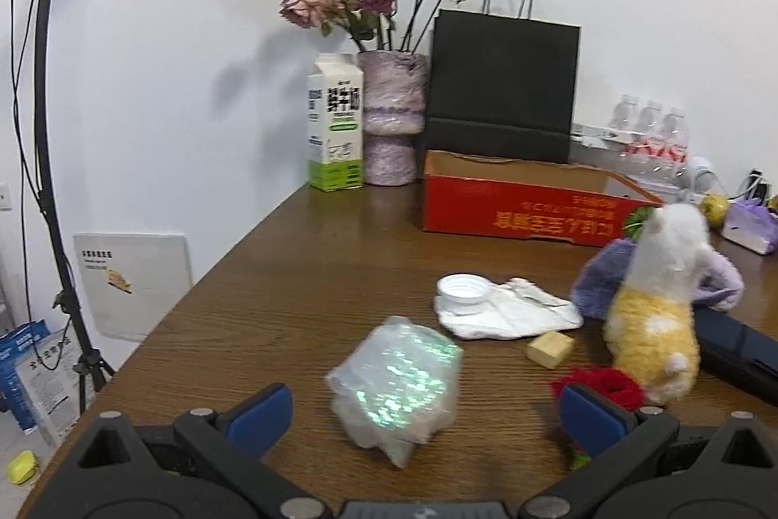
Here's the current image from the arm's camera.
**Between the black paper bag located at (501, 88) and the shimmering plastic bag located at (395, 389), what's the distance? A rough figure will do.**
That's roughly 63 cm.

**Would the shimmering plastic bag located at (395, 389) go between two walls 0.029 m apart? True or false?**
false

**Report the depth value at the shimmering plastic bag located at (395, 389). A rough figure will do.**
Approximately 17 cm.

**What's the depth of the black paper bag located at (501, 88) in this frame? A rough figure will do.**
Somewhere near 66 cm.

